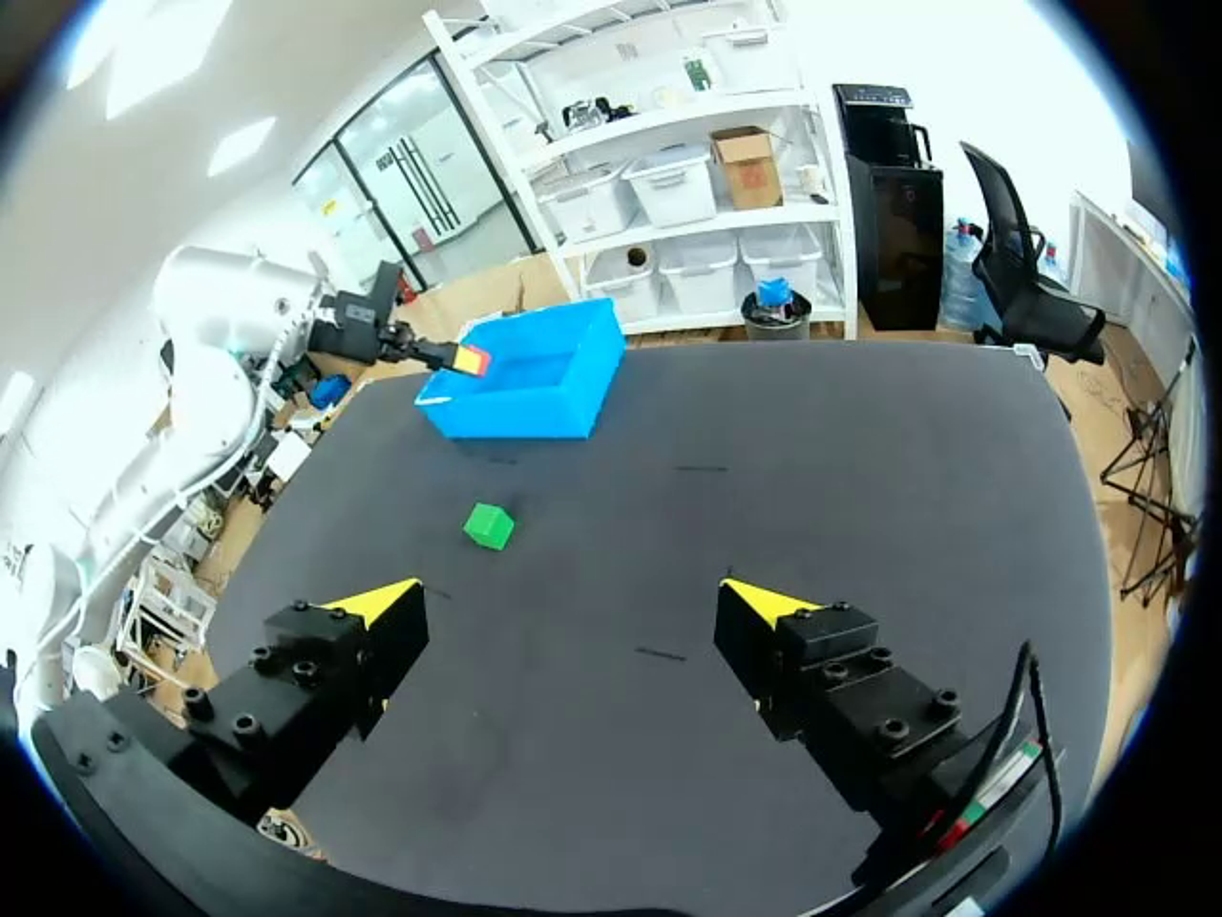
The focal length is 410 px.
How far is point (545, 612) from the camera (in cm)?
30.2
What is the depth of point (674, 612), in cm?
26.5
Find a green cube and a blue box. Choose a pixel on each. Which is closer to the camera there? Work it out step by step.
Green cube: at (491, 526), depth ≈ 34.9 cm
Blue box: at (526, 375), depth ≈ 54.6 cm
Depths: 34.9 < 54.6
Answer: green cube
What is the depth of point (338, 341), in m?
0.332
